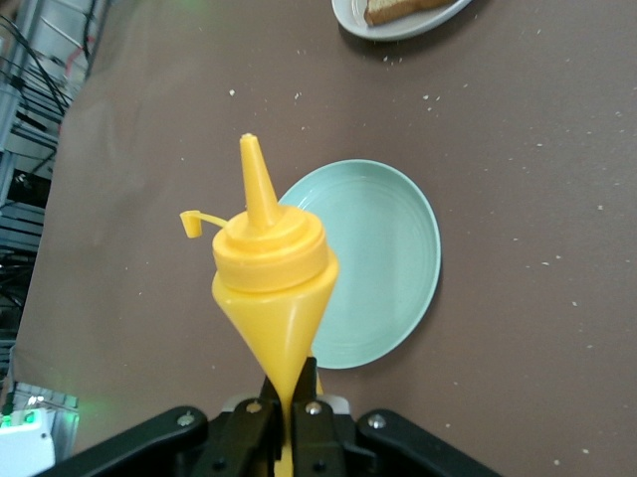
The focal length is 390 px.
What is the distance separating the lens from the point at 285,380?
128 millimetres

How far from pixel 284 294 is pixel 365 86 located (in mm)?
366

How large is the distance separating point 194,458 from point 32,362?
75.4 centimetres

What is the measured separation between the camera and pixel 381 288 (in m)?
0.350

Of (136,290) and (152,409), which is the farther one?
(136,290)

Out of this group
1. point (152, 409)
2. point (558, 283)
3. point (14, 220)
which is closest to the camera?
point (558, 283)

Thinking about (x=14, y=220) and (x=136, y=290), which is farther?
(x=14, y=220)

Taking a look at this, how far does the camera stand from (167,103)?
63.9 cm

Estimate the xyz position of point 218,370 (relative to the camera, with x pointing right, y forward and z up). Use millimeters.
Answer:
(-117, 439, -149)

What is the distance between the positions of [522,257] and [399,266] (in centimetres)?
9.9

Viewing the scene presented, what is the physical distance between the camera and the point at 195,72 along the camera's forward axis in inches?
24.37

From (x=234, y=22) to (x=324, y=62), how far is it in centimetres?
22.4

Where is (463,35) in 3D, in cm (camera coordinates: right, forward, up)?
(14.0, 37.7, 20.3)

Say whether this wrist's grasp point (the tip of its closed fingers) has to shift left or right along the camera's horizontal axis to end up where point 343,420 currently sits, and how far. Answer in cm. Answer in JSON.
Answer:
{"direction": "right", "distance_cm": 1.8}

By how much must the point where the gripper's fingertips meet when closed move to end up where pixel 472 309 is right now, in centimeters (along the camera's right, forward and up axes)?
(13.3, 14.7, 0.3)

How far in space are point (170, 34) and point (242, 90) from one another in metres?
0.277

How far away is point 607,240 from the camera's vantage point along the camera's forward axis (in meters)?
0.274

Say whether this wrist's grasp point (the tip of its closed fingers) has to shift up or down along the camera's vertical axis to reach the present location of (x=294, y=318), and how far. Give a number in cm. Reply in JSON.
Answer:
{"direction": "up", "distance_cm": 3.5}

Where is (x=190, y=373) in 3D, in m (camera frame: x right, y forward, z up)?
(-0.157, 0.462, -0.160)

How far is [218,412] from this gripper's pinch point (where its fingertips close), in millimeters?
310

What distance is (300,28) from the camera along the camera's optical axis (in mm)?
510

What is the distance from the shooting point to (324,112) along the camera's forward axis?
1.473 feet

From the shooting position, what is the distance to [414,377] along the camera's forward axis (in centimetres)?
32.2

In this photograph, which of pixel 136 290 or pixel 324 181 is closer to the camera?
pixel 324 181

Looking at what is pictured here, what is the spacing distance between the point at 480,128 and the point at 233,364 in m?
0.351

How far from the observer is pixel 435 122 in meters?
0.370

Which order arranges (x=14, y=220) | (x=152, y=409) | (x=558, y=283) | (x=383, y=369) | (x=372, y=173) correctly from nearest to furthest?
(x=558, y=283) < (x=383, y=369) < (x=372, y=173) < (x=152, y=409) < (x=14, y=220)
